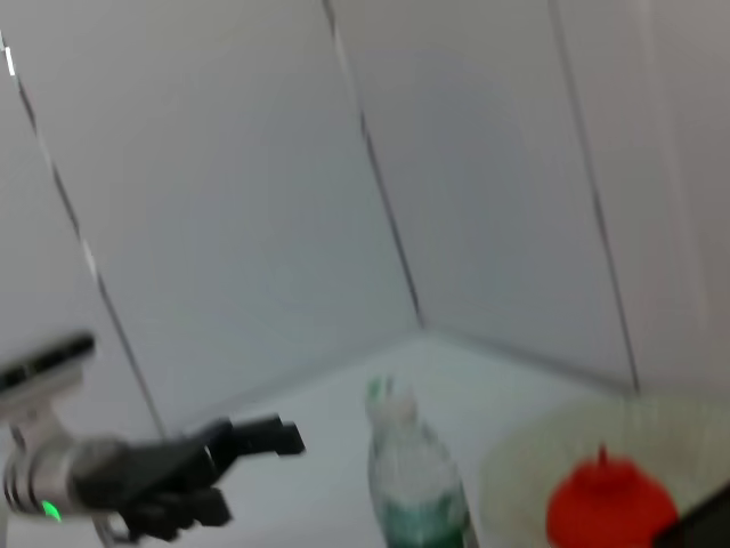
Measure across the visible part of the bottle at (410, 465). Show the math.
True size ≈ 5.6 cm
Edge pixels: (368, 476), (451, 456)
Size in pixels = √((451 - 368)² + (476 - 456)²) = 85 px
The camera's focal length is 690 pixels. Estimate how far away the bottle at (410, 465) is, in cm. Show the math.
Distance from the camera = focal length × true size / size in pixels = 690 × 5.6 / 85 = 45.5 cm
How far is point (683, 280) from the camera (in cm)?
60.7
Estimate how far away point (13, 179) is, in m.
0.810
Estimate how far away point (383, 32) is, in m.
0.863
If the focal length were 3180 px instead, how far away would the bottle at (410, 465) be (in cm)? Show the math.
Distance from the camera = focal length × true size / size in pixels = 3180 × 5.6 / 85 = 209.5 cm
